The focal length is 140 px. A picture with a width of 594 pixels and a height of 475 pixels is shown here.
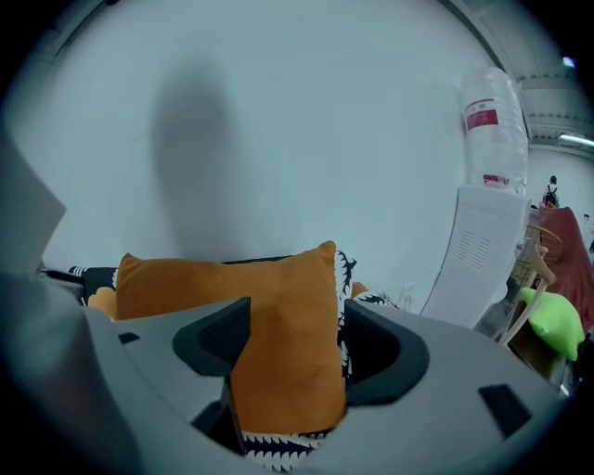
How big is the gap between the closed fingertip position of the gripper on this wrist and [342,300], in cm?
24.2

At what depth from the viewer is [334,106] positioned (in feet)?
0.817

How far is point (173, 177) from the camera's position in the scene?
25.1 cm

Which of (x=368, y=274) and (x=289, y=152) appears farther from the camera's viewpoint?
(x=368, y=274)

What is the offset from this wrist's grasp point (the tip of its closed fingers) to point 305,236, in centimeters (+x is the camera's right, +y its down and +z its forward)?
(2.4, -5.0, 22.7)

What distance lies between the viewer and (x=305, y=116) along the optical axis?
25.2 centimetres

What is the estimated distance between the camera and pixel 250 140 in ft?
0.839

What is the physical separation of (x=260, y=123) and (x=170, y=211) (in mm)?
296

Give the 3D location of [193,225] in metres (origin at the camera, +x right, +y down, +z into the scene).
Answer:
(-0.252, -0.021, 0.291)

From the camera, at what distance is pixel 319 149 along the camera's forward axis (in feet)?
0.915

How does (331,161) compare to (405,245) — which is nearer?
(331,161)

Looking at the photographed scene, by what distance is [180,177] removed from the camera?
0.837 ft

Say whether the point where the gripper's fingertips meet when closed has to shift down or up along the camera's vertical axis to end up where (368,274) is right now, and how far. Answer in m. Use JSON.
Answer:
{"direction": "down", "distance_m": 0.067}

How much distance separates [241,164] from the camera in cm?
26.9

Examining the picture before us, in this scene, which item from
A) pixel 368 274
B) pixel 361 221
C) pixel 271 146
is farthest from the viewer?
pixel 368 274

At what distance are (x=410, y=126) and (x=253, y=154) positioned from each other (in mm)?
435

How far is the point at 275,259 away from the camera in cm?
33.2

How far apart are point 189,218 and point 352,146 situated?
1.371 ft

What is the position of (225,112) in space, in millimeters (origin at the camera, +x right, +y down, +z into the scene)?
(-159, -265, 227)

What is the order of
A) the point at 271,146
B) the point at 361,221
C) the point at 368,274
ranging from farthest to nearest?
the point at 368,274, the point at 361,221, the point at 271,146

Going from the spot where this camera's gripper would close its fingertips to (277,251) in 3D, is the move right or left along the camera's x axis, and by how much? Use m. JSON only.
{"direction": "left", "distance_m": 0.045}

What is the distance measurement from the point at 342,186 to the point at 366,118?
0.185 m

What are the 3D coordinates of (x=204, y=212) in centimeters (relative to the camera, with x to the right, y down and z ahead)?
(-21.6, -5.0, 28.7)

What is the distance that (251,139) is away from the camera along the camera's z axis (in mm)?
255

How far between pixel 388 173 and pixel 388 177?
0.48 inches

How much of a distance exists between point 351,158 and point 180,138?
401mm
